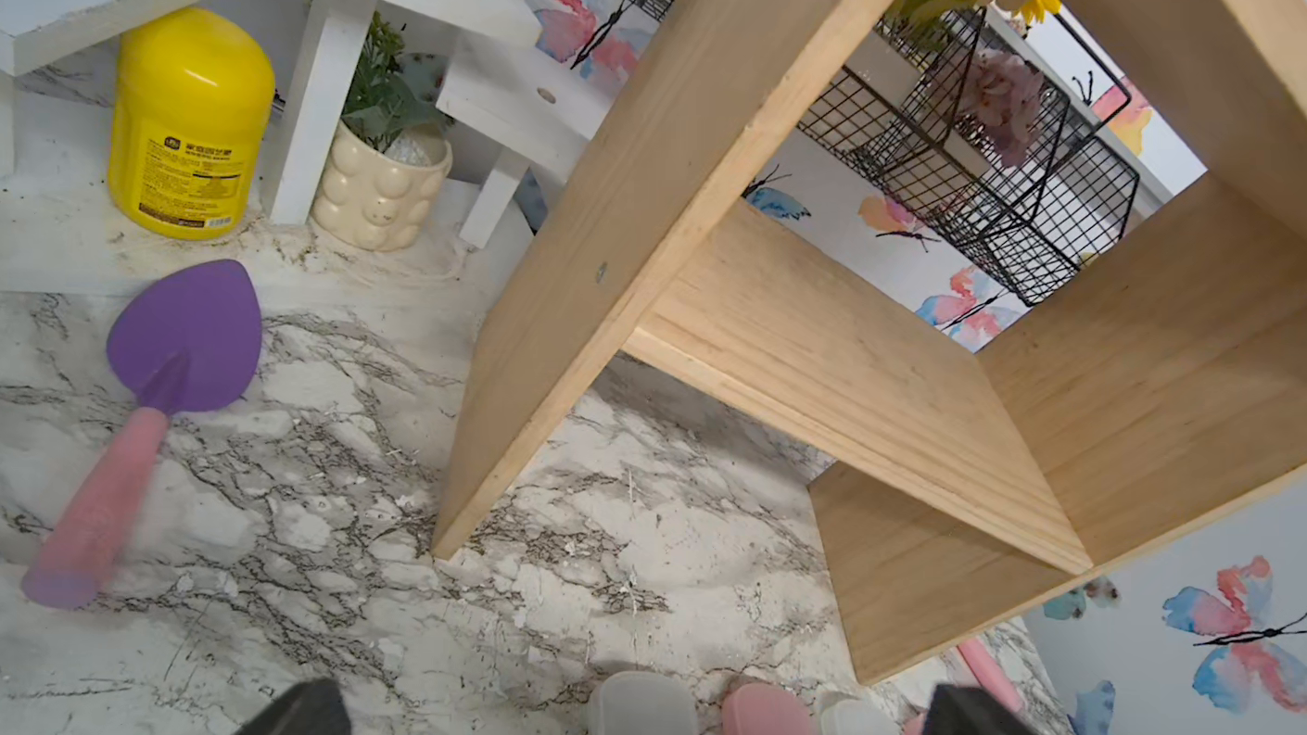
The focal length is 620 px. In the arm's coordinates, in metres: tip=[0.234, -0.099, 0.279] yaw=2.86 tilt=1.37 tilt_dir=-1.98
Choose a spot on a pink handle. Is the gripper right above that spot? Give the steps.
Pink handle: at (67, 576)
Where the gripper would land: below the image
Offset right in the image ~ -0.122 m
Offset up in the image ~ 0.103 m
Image right, in the arm's axes = (cos(yaw), sin(yaw)) = (cos(2.86), sin(2.86)) = (-0.961, 0.278)
Image up, in the arm's axes = (-sin(yaw), cos(yaw)) = (-0.278, -0.961)
Move = offset right * image right + offset up * image up = -0.122 * (-0.961, 0.278) + 0.103 * (-0.278, -0.961) = (0.089, -0.133) m
Goal = tip + move = (0.234, -0.099) + (0.089, -0.133) = (0.323, -0.232) m
Distance to move = sqrt(0.089**2 + (-0.133)**2) = 0.160 m
Lined up (within 0.02 m)? 0.160 >= 0.02, so no
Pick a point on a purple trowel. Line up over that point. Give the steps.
Purple trowel: at (184, 340)
Where the gripper would land: below the image
Offset right in the image ~ -0.147 m
Offset up in the image ~ 0.245 m
Image right, in the arm's axes = (cos(yaw), sin(yaw)) = (cos(2.86), sin(2.86)) = (-0.961, 0.278)
Image up, in the arm's axes = (-sin(yaw), cos(yaw)) = (-0.278, -0.961)
Move = offset right * image right + offset up * image up = -0.147 * (-0.961, 0.278) + 0.245 * (-0.278, -0.961) = (0.073, -0.276) m
Goal = tip + move = (0.234, -0.099) + (0.073, -0.276) = (0.307, -0.375) m
Distance to move = sqrt(0.073**2 + (-0.276)**2) = 0.285 m
Lined up before the move (within 0.02 m)? 0.285 >= 0.02, so no
